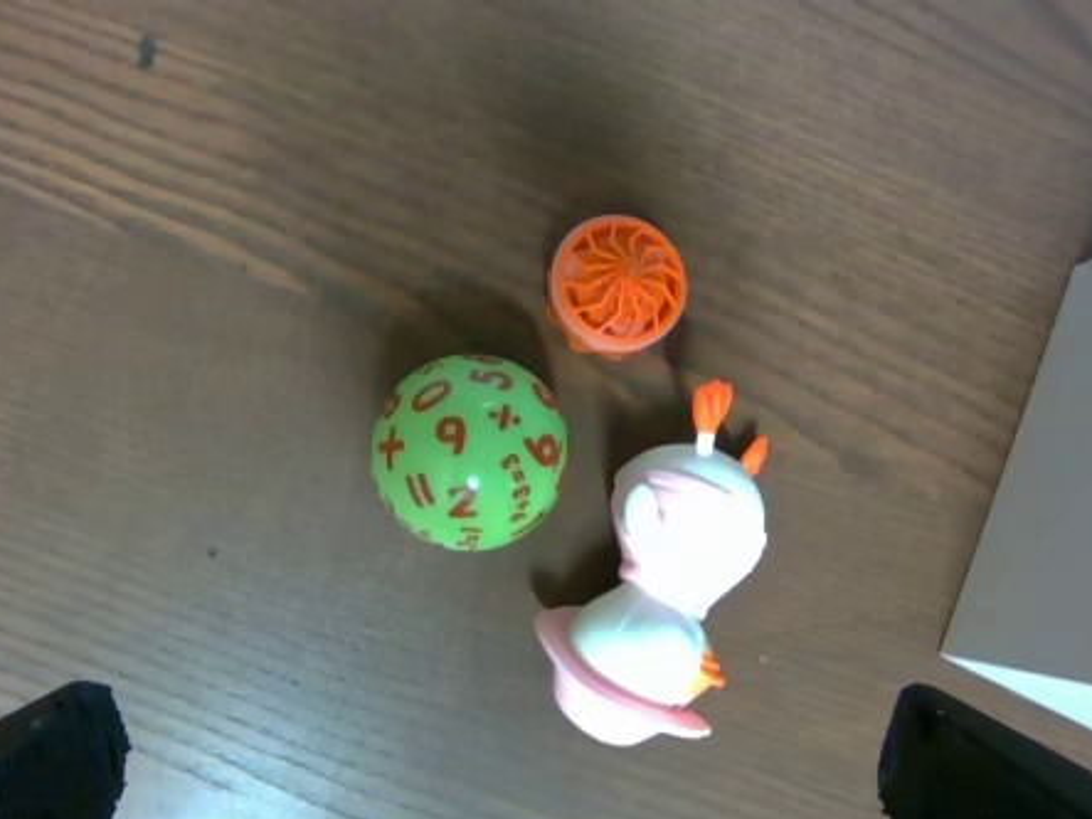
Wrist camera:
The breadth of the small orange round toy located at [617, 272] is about 5.2 cm.
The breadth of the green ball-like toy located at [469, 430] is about 6.1 cm.
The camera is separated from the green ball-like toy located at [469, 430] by 24.2 cm.
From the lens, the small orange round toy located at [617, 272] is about 29.7 cm away.
